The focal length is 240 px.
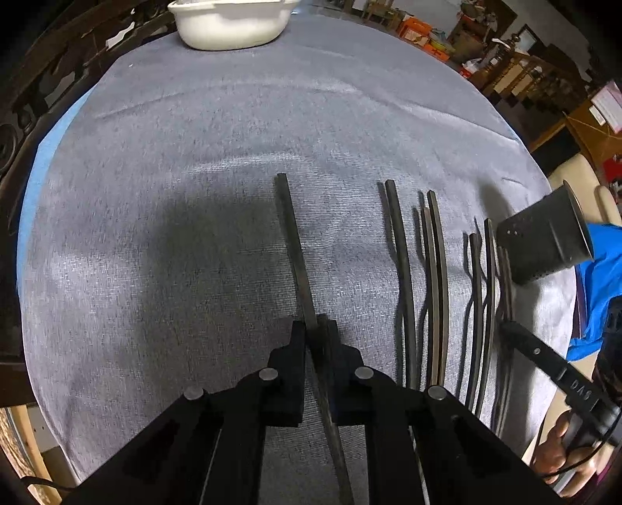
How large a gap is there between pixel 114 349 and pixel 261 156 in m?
0.155

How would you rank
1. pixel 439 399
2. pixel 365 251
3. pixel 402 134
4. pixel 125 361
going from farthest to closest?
1. pixel 402 134
2. pixel 365 251
3. pixel 125 361
4. pixel 439 399

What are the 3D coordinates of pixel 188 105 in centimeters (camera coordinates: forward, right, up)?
(15.1, -10.5, 13.9)

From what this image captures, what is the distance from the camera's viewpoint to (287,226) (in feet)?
0.456

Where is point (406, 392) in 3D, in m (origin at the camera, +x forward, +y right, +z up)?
(0.073, 0.035, -0.046)

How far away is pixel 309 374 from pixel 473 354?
129 millimetres

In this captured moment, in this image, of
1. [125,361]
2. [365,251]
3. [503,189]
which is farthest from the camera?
[503,189]

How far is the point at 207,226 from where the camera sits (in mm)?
128

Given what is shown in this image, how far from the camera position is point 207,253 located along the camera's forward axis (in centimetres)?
12.4

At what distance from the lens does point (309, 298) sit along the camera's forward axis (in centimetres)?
12.8

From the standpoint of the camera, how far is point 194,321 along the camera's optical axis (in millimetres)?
112

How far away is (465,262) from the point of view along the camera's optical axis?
16.6cm

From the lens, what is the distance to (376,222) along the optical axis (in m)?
0.155

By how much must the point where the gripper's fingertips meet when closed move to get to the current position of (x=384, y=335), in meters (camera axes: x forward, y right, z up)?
(0.003, 0.045, -0.006)

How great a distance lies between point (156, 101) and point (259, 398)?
244 mm

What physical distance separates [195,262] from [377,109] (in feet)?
0.722

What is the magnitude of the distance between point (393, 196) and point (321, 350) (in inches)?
4.58

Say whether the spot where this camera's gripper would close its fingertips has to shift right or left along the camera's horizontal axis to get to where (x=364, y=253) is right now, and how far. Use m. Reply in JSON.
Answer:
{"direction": "right", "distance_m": 0.034}

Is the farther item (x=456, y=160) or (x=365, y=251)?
(x=456, y=160)

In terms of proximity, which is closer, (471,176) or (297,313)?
(297,313)

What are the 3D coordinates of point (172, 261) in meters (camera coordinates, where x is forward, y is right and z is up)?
(0.117, -0.077, 0.003)

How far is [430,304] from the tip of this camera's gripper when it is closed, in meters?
0.083

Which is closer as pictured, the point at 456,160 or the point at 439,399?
the point at 439,399

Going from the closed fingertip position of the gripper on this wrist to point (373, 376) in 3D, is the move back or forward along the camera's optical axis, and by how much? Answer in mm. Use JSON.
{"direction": "back", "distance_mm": 49}

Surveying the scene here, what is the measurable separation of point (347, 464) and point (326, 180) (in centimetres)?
18.4

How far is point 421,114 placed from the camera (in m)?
0.220

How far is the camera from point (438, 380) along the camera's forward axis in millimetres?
129
